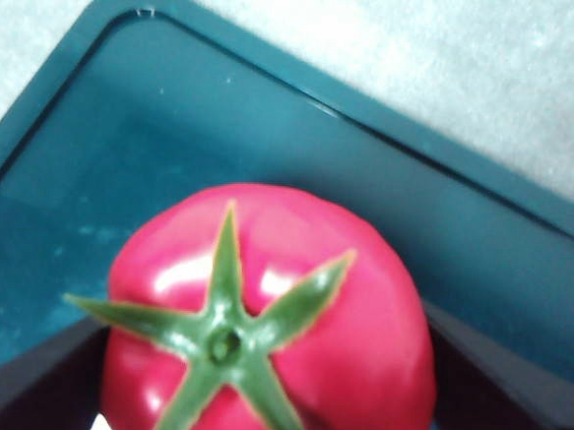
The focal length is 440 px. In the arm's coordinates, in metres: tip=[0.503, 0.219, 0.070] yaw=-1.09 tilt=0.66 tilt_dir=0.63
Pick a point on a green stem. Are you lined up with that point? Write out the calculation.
Green stem: at (224, 340)
Where the gripper would land if it went straight down: (270, 309)
Error right in the image ≈ -0.004 m
Error up in the image ≈ -0.007 m
Image right, in the arm's axes = (cos(yaw), sin(yaw)) = (cos(-1.09), sin(-1.09)) = (0.462, -0.887)
Image up, in the arm's axes = (-sin(yaw), cos(yaw)) = (0.887, 0.462)
Move = error right * image right + error up * image up = -0.004 * (0.462, -0.887) + (-0.007) * (0.887, 0.462) = (-0.008, 0.000) m
Target = tip + move = (0.503, 0.219) + (-0.008, 0.000) = (0.495, 0.219) m
Length of the move = sqrt((-0.008)^2 + 0.000^2) = 0.008 m
Lined up (within 0.02 m)? 0.008 < 0.02, so yes
